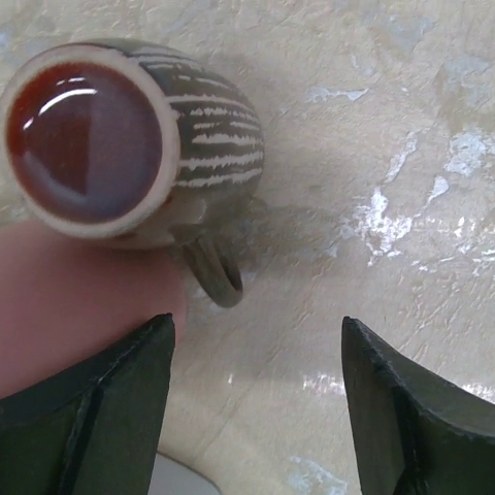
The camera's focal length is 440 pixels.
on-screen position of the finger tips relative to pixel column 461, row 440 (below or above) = above
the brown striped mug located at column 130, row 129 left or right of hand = left
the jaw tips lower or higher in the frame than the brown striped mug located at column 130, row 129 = lower
